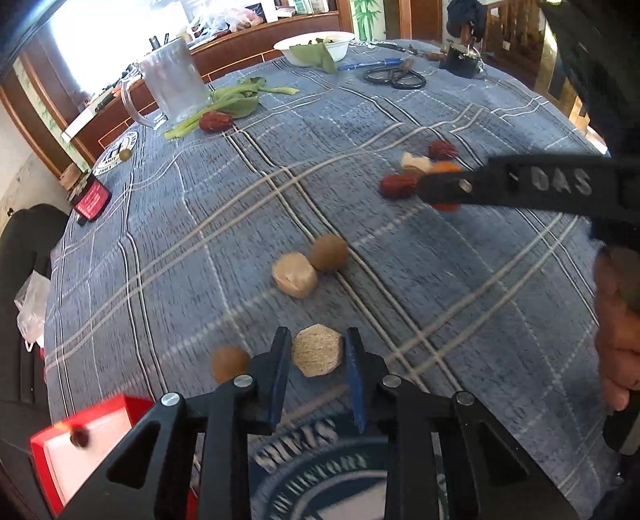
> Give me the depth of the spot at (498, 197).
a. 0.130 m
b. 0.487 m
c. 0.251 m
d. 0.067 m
d
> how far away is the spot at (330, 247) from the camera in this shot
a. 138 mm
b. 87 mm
a
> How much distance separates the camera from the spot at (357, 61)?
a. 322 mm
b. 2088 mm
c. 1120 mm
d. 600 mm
a
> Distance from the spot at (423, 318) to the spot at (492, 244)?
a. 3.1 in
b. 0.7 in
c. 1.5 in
a
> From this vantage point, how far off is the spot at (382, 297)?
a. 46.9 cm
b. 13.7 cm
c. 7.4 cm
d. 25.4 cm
b
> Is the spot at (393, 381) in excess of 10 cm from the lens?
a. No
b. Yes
a
